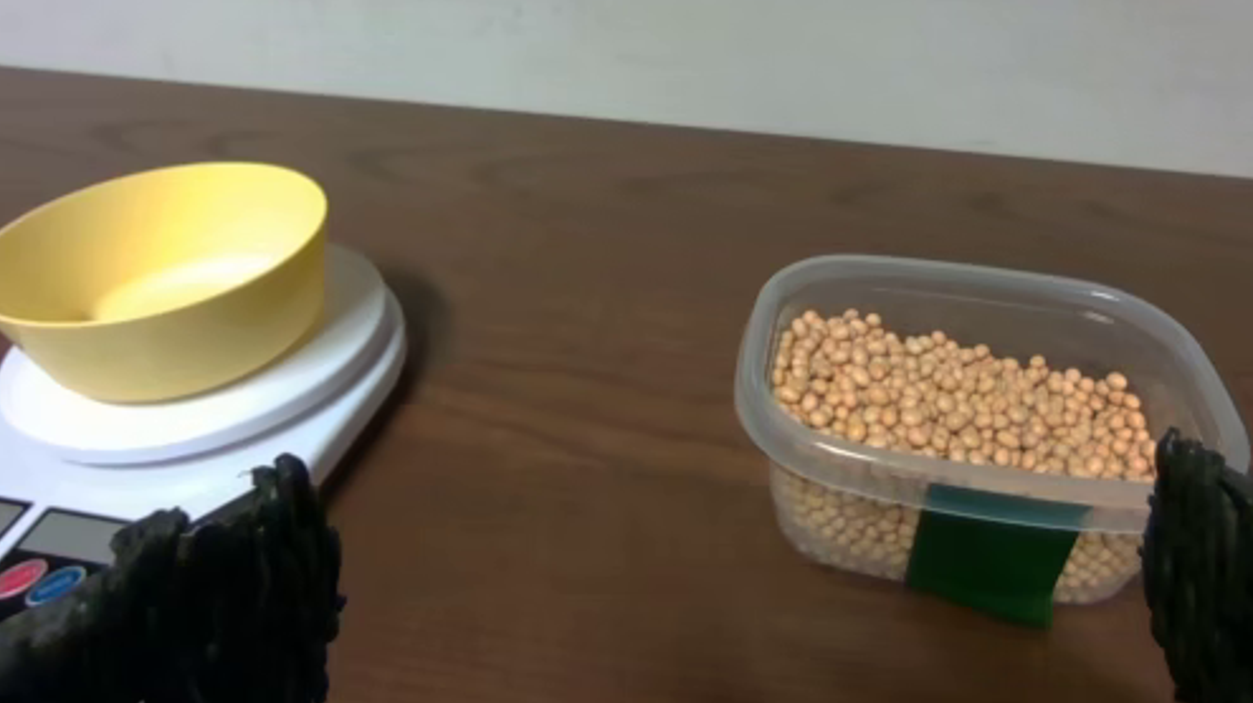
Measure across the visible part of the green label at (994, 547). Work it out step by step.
Real size ≈ 4.7 cm
Endpoints: (917, 526), (1061, 567)
Size in the image = √((1061 - 917)² + (567 - 526)²) = 150 px
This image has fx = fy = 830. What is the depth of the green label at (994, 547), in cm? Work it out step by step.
Distance from the camera = focal length × real size / size in the image = 830 × 4.7 / 150 = 26.0 cm
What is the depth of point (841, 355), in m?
0.304
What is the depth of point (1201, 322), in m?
0.425
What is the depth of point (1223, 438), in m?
0.249
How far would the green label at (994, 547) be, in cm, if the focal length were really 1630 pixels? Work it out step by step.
Distance from the camera = focal length × real size / size in the image = 1630 × 4.7 / 150 = 51.1 cm
